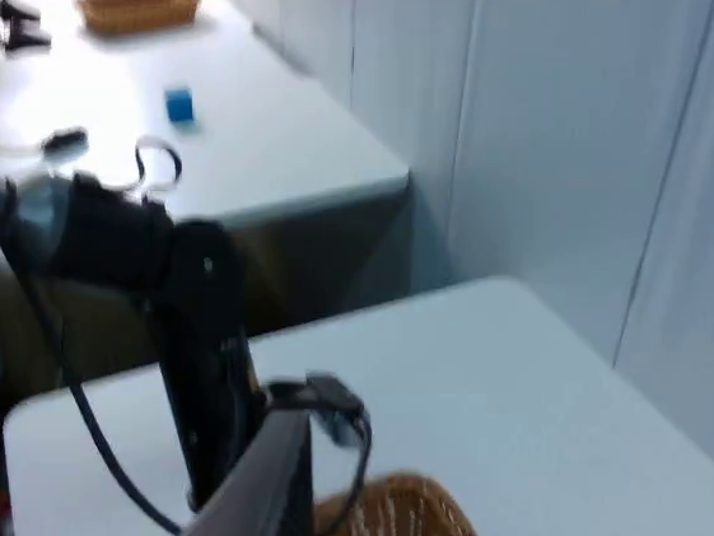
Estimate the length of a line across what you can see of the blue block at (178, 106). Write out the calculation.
Physical span: about 6.6 cm
Edge pixels: (177, 90), (181, 124)
Span in the image = sqrt((181 - 177)^2 + (124 - 90)^2) = 34 px
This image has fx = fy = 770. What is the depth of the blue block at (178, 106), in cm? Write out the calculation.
Distance from the camera = focal length * physical span / span in the image = 770 * 6.6 / 34 = 149.5 cm
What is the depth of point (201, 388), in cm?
47.0
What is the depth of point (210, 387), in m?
0.47
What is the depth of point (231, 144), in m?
1.45
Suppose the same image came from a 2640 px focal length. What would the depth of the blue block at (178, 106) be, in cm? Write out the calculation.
Distance from the camera = focal length * physical span / span in the image = 2640 * 6.6 / 34 = 512.5 cm
